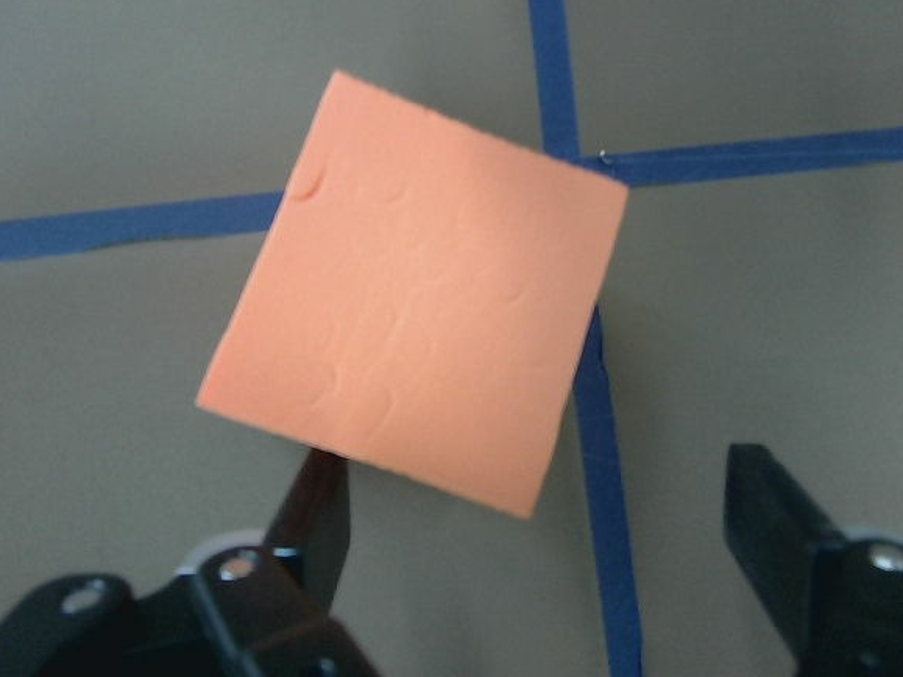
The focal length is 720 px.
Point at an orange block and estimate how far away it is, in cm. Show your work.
Position in the image: (418, 290)
Edge pixels: (362, 460), (491, 136)
Apparent size = √((491 − 362)² + (460 − 136)²) = 349 px
Physical size ≈ 6.5 cm
Distance = focal length × physical size / apparent size = 720 × 6.5 / 349 = 13.4 cm
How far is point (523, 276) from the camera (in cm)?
13.6
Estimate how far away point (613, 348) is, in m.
0.20
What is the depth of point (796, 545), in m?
0.12
